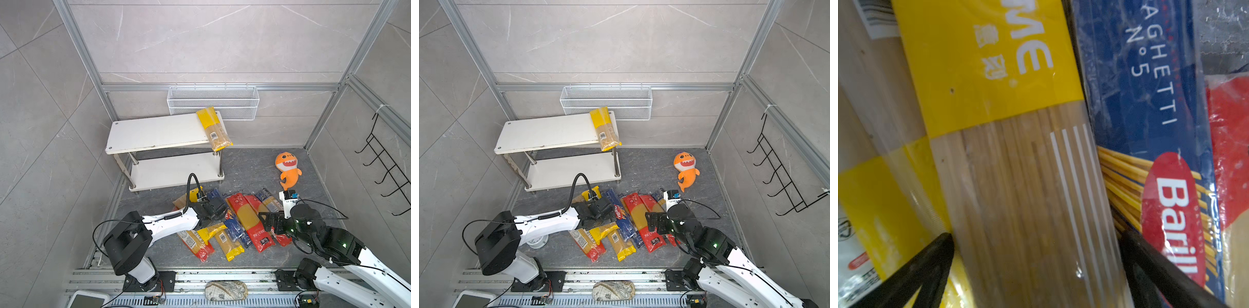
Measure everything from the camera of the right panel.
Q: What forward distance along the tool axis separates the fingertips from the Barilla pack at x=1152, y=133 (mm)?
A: 17
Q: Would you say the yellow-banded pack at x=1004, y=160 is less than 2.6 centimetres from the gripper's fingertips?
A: No.
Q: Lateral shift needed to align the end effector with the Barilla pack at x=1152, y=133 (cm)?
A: 5.8 to the right
